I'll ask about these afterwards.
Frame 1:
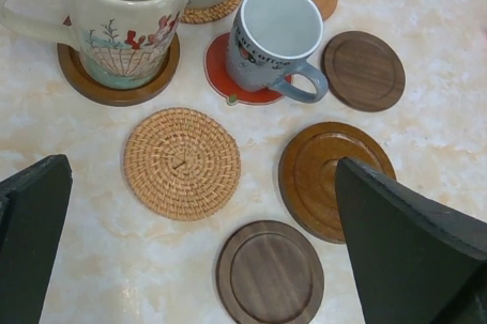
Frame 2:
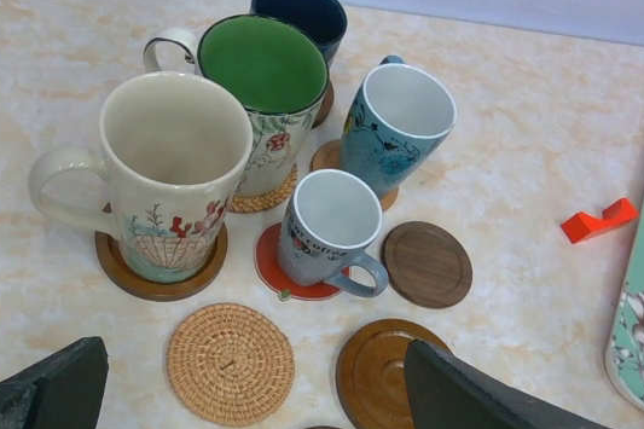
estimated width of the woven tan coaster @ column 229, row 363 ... 101 millimetres
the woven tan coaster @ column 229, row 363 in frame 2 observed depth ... 404 millimetres
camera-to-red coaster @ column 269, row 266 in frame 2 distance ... 451 millimetres
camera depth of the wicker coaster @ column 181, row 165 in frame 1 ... 393 millimetres
